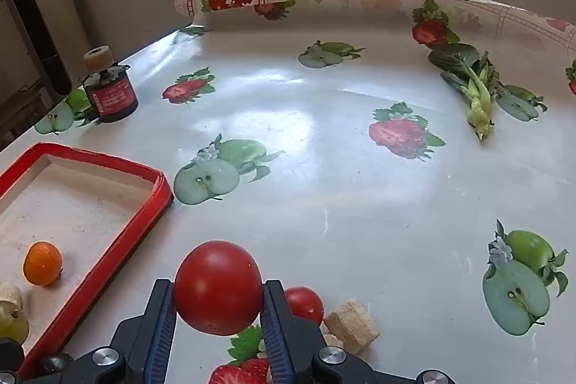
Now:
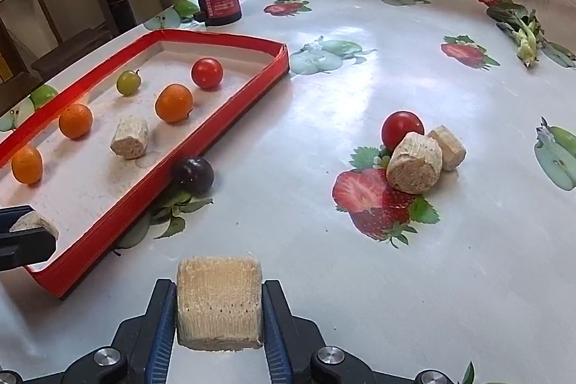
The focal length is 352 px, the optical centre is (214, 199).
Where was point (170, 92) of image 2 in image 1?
[35, 253]
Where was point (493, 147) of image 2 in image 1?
[425, 296]
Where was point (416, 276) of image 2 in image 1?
out of view
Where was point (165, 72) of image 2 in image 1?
[47, 200]
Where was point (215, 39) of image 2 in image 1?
[95, 159]
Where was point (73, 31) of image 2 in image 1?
[9, 91]
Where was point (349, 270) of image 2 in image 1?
out of view
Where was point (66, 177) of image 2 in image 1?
out of view
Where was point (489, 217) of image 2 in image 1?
out of view
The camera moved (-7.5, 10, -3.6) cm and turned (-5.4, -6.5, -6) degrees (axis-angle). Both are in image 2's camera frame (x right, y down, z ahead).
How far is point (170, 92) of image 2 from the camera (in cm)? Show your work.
Match in image 1: (35, 253)
Lens distortion: too large to triangulate
Depth by eye ≈ 29.4 cm
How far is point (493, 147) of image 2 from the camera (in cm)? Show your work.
Match in image 1: (425, 296)
Lens distortion: too large to triangulate
Depth by eye ≈ 21.3 cm
